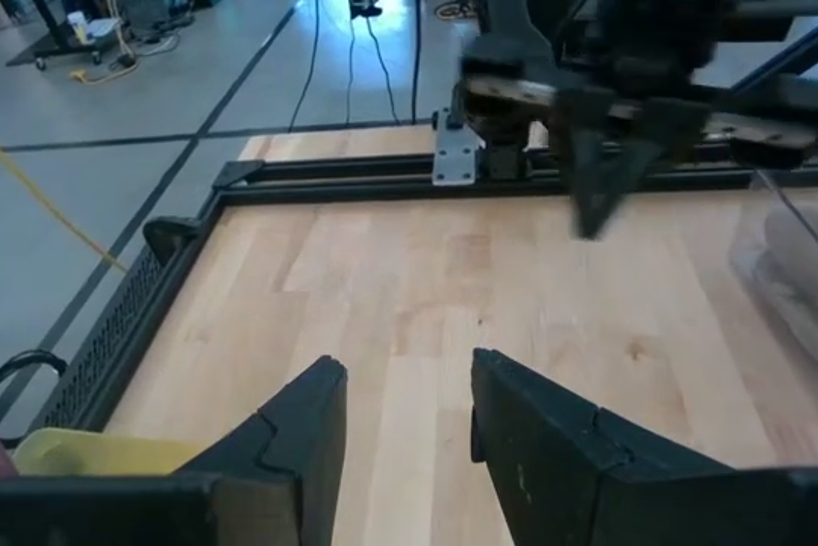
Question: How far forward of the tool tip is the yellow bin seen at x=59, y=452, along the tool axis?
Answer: ~21.1 centimetres

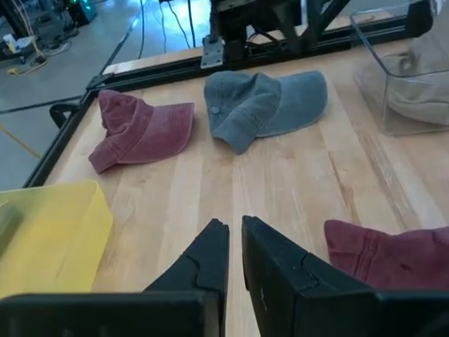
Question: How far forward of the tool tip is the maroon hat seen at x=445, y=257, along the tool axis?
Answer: ~11.3 centimetres

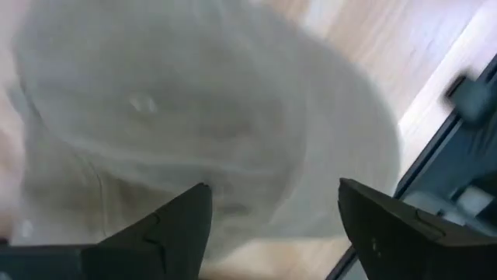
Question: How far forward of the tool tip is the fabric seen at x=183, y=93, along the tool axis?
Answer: ~5.8 centimetres

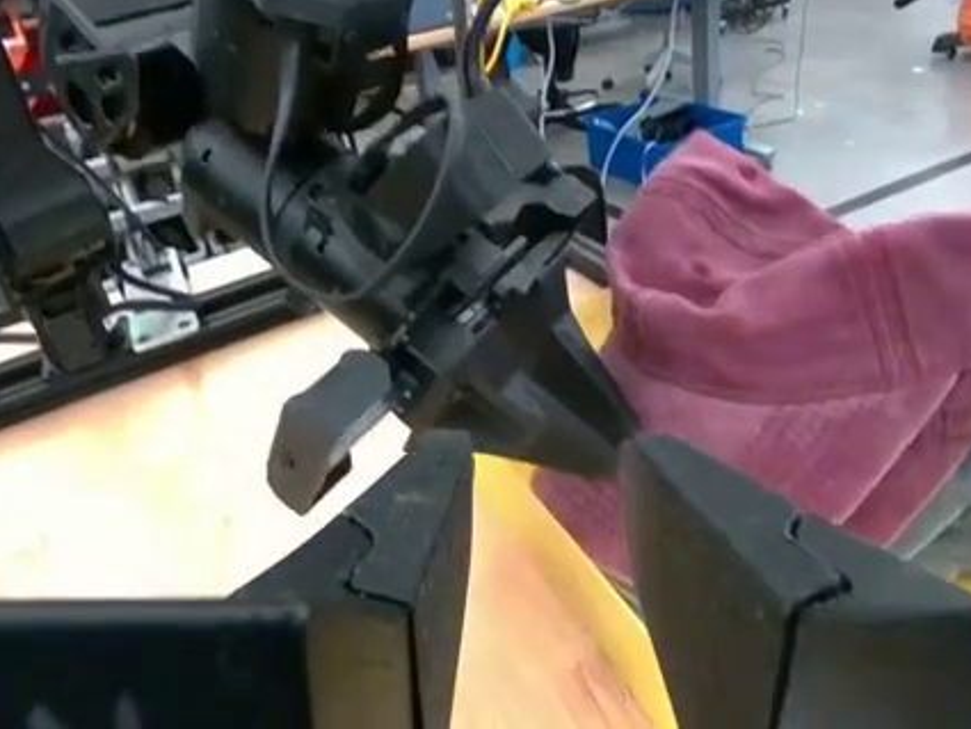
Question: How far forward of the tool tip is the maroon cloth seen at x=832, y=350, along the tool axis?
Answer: ~12.8 centimetres

